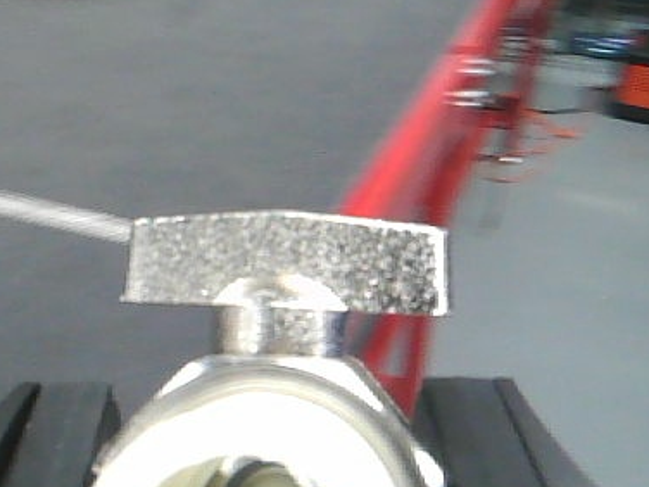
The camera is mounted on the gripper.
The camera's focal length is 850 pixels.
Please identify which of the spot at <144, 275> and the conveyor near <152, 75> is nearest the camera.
the spot at <144, 275>
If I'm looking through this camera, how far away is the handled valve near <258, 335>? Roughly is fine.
approximately 12 cm
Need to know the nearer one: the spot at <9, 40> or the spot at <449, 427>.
the spot at <449, 427>
